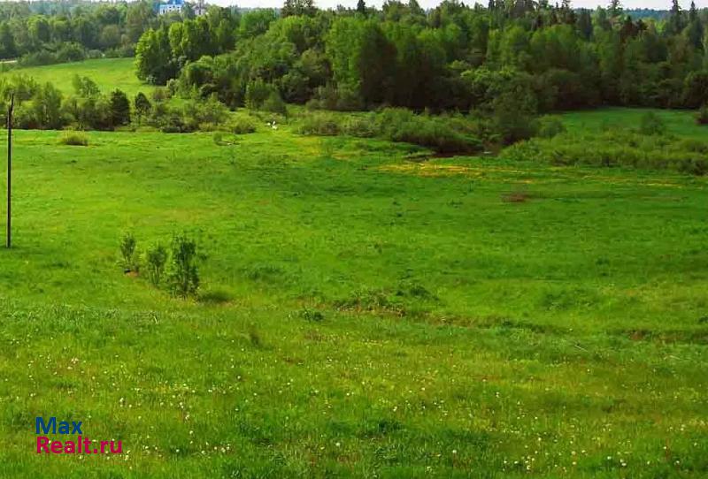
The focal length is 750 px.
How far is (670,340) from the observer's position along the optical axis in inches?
1058

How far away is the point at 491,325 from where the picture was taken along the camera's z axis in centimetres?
2866

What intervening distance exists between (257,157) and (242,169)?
6.20 metres

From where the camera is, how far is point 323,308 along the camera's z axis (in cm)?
3044

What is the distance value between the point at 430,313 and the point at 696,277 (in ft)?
43.4

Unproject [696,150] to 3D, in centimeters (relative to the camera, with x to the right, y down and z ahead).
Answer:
(3651, -947, 7975)

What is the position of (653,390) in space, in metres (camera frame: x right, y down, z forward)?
(6.87, 3.46, 17.19)

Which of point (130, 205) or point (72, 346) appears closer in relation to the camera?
point (72, 346)

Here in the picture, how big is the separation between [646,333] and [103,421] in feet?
71.7

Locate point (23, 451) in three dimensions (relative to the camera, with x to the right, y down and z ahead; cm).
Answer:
(-435, 279, 986)

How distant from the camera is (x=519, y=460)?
422 inches

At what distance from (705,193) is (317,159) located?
35.2m

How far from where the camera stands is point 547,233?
144 feet

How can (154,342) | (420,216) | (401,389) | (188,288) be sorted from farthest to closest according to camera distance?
(420,216) > (188,288) > (154,342) > (401,389)

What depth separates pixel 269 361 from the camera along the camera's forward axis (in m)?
16.6

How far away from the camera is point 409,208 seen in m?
52.1

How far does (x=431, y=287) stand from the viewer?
33.6 m

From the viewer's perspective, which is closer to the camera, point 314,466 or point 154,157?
point 314,466

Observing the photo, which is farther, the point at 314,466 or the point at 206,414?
the point at 206,414

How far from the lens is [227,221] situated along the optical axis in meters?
46.4

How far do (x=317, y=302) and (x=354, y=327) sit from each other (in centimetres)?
756

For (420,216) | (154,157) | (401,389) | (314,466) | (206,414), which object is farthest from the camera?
(154,157)

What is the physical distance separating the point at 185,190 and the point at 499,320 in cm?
3354
